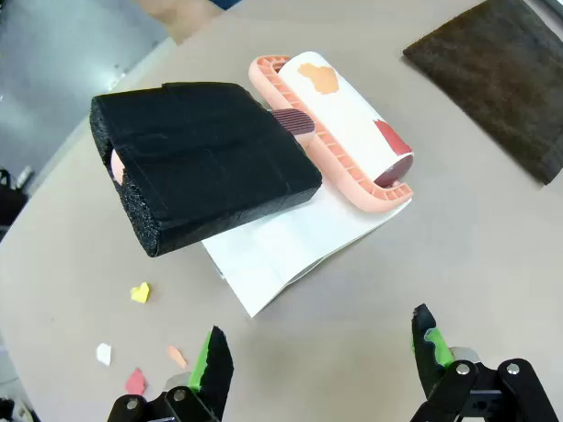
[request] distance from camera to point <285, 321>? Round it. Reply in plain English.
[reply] Its depth is about 0.24 meters.
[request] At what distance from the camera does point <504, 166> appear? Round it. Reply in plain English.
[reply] About 0.22 meters from the camera.
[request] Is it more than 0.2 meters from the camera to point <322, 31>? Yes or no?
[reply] yes
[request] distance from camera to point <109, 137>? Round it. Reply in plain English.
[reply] Roughly 0.12 meters from the viewpoint.
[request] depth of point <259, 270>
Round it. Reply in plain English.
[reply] Around 0.21 meters.
